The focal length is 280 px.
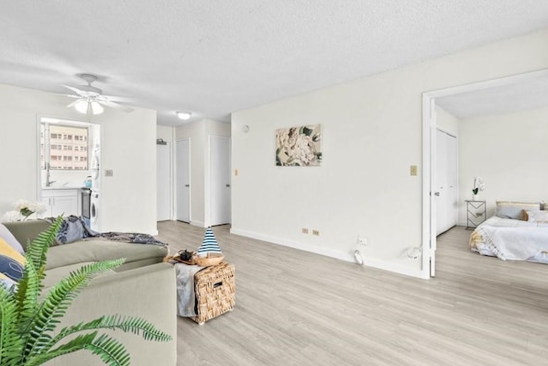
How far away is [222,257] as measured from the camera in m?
2.44

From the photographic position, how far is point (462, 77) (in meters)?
2.87

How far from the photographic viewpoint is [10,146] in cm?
399

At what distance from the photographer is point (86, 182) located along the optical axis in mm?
5979

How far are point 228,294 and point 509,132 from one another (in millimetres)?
6454

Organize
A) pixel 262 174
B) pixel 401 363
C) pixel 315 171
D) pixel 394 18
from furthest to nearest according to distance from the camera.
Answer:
pixel 262 174
pixel 315 171
pixel 394 18
pixel 401 363

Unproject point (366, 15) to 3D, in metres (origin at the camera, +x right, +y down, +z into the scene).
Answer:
(0.74, -1.34, 2.23)

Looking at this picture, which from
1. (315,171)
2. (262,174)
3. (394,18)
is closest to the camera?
(394,18)

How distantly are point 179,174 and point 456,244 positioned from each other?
20.1ft

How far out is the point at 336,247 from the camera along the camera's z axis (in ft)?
13.0

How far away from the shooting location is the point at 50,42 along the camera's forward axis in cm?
271

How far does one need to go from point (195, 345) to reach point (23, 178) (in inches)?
154

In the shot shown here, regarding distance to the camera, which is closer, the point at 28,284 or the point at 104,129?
the point at 28,284

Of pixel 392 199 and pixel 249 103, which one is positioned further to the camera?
pixel 249 103

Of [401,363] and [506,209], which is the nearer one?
[401,363]

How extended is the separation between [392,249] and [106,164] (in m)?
4.71

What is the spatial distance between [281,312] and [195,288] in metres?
0.75

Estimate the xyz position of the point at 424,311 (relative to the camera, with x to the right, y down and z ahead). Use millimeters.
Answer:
(1297, 1103, 2341)

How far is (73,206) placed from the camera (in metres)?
5.80

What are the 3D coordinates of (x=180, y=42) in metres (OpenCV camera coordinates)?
(-0.88, -1.33, 2.71)

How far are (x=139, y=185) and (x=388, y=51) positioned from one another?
4636mm

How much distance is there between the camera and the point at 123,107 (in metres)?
3.68

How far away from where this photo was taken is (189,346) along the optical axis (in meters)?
1.91
